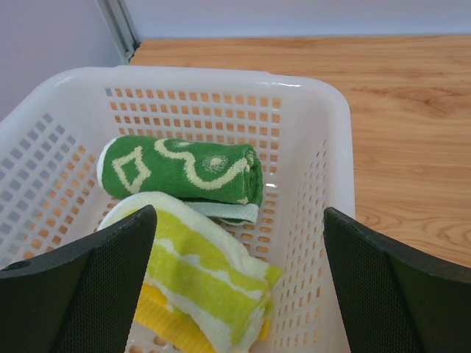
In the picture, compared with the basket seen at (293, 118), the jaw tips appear lower.
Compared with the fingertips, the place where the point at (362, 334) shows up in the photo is lower.
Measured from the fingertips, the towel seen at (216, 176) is 8.0 cm away.
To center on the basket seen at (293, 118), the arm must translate right.
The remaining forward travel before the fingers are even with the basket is 11.0 cm.
